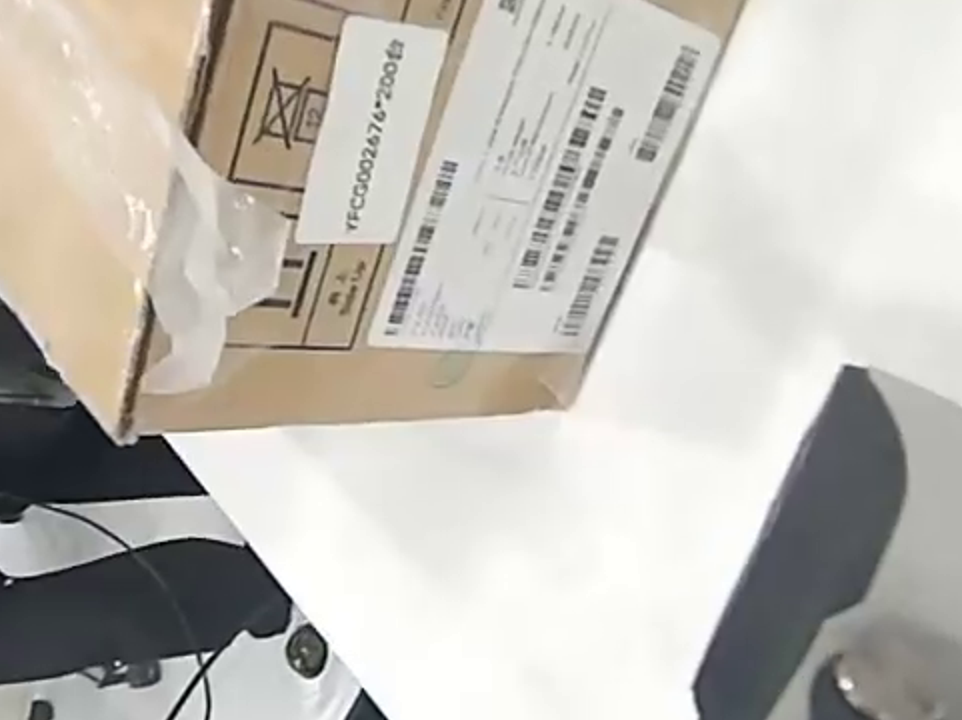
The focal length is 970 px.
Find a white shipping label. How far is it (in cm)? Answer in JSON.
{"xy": [383, 87], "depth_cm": 21.7}
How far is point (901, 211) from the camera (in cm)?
24.6
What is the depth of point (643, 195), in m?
0.293
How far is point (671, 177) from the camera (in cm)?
29.7
